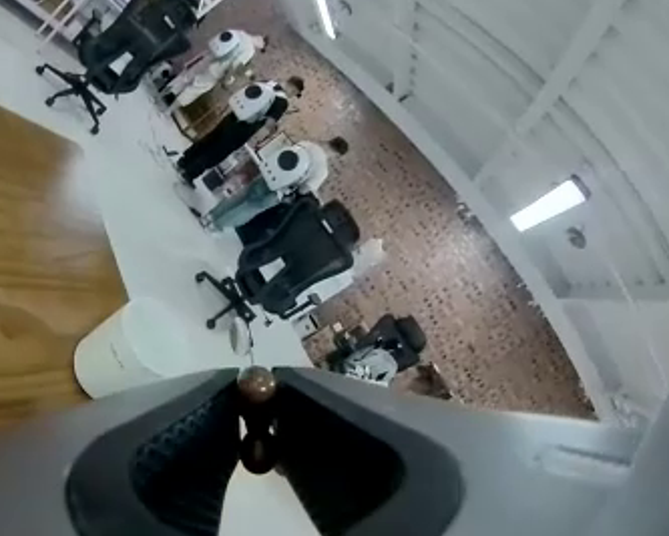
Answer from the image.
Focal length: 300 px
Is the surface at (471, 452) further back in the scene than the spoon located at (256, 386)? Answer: no
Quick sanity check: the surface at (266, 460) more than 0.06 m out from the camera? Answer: yes
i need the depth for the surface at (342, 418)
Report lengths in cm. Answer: 7.9 cm
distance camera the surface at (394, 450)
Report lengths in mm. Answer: 65 mm
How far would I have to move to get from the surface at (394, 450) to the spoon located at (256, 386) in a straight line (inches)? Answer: 2.1 in
